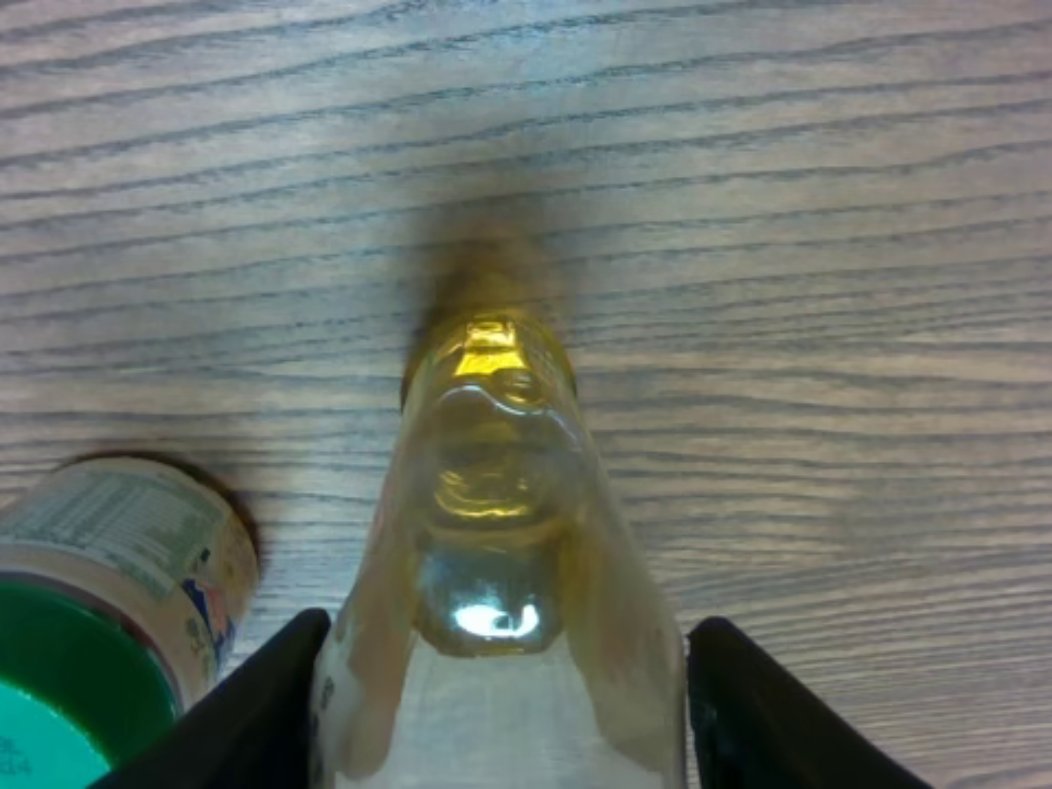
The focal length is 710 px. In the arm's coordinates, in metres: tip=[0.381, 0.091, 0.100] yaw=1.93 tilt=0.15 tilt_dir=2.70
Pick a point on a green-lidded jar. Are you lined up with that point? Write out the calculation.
Green-lidded jar: pixel (3, 691)
Going straight down, the gripper lands at: (494, 397)
Gap right in the picture ≈ -0.085 m
Gap up in the picture ≈ -0.021 m
Picture right, in the arm's axes = (cos(yaw), sin(yaw)) = (cos(1.93), sin(1.93)) = (-0.352, 0.936)
Picture up, in the arm's axes = (-sin(yaw), cos(yaw)) = (-0.936, -0.352)
Move = gap right × picture right + gap up × picture up = -0.085 × (-0.352, 0.936) + (-0.021) × (-0.936, -0.352) = (0.050, -0.072) m
Goal = tip + move = (0.381, 0.091) + (0.050, -0.072) = (0.431, 0.019) m
Distance to move = √(0.050² + (-0.072)²) = 0.088 m
Lined up (within 0.02 m)? 0.088 ≥ 0.02, so no
